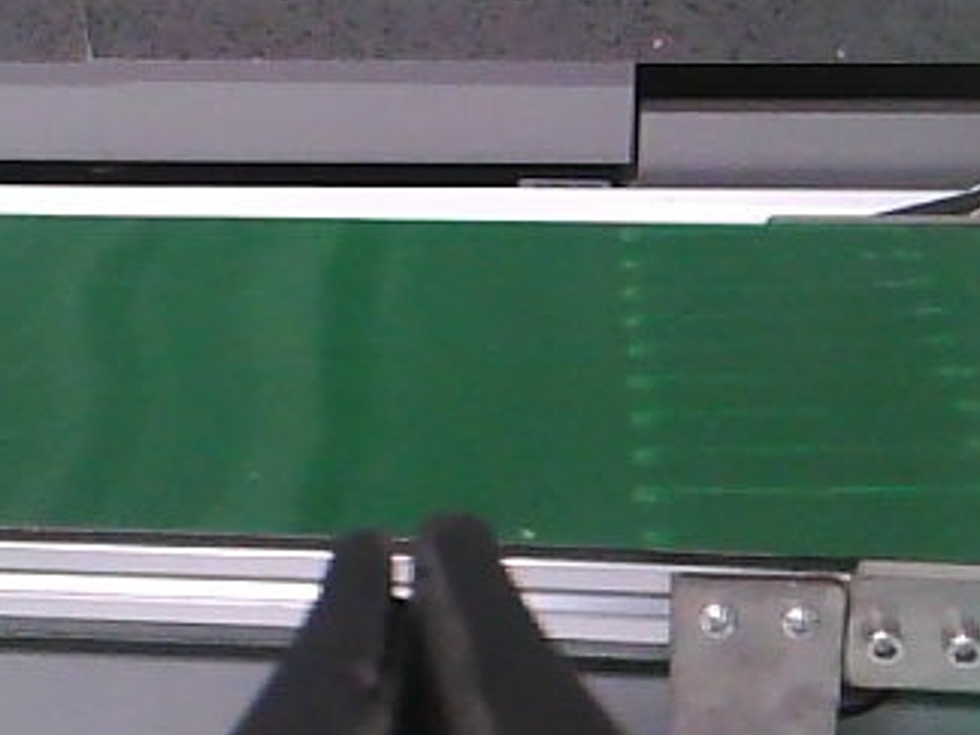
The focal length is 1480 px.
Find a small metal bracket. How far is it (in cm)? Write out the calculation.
Pixel: (754, 636)
Edge pixels: (673, 705), (836, 708)
Span in pixels = √((836 - 673)² + (708 - 705)²) = 163 px
Actual span ≈ 3.2 cm
Depth = focal length × actual span / span in pixels = 1480 × 3.2 / 163 = 29.1 cm
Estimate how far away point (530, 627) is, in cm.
9.6
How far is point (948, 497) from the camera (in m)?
0.306
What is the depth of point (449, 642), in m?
0.093
